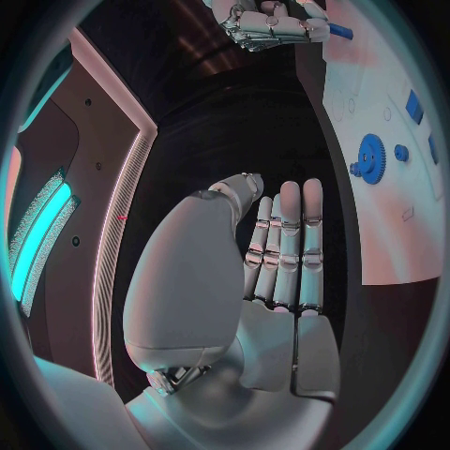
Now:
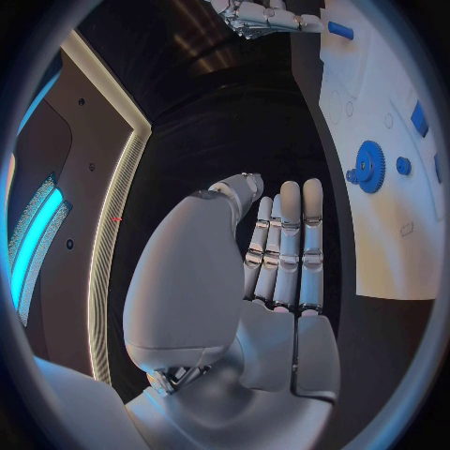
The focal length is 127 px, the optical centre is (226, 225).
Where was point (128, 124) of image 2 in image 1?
[135, 124]
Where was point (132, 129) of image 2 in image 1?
[138, 130]
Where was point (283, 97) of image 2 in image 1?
[287, 98]
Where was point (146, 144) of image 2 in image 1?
[152, 145]
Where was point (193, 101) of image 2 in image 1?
[199, 102]
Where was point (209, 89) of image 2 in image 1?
[214, 90]
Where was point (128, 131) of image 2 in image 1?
[135, 132]
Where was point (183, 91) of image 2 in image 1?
[188, 92]
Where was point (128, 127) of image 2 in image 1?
[135, 127]
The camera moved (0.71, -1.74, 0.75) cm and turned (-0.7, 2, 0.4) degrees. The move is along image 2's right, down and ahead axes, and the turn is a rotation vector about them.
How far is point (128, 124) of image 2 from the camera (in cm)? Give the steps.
Same point in image 1: (135, 124)
Lens distortion: too large to triangulate
Depth by eye: about 112.7 cm
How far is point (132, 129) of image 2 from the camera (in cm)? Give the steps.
Same point in image 1: (138, 130)
Lens distortion: too large to triangulate
Depth by eye: about 116.7 cm
